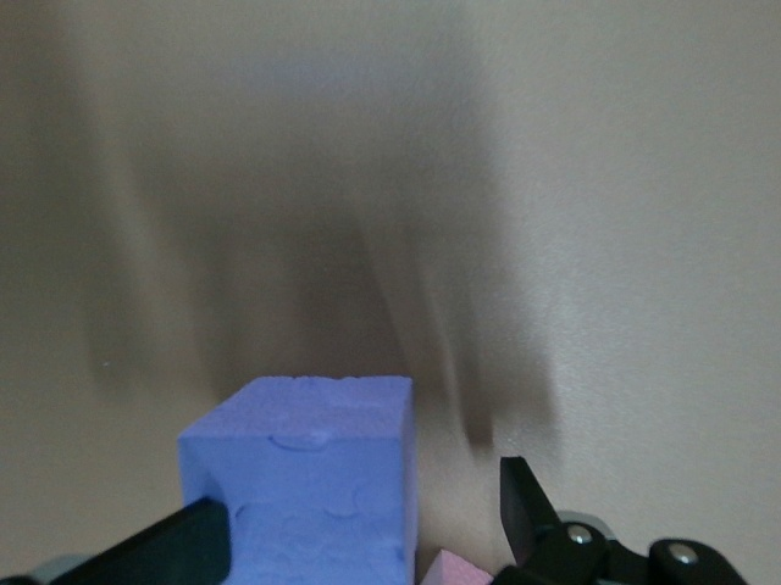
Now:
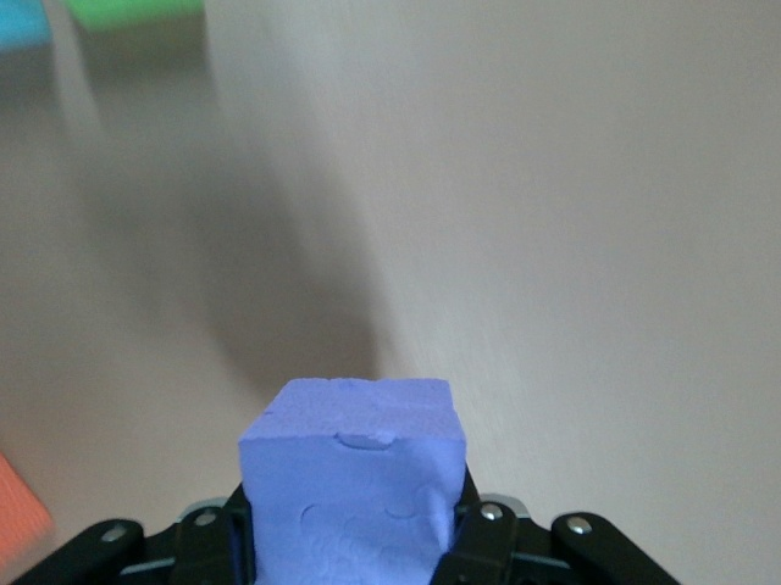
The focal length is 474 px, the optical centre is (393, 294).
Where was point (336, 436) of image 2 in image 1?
moved
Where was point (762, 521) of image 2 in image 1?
out of view
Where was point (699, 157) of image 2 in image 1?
out of view
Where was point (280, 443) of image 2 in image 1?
moved
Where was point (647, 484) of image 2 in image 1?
out of view
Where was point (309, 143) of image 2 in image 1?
out of view
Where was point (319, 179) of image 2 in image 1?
out of view
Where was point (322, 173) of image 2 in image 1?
out of view
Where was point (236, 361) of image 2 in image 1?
out of view
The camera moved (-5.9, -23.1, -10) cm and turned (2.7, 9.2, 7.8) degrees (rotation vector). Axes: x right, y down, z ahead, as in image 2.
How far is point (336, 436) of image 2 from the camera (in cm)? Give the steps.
In image 1: it moved, so can't triangulate
Depth: about 11.8 cm
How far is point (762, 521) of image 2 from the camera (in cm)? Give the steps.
In image 1: out of view, so can't triangulate
Depth: about 27.5 cm
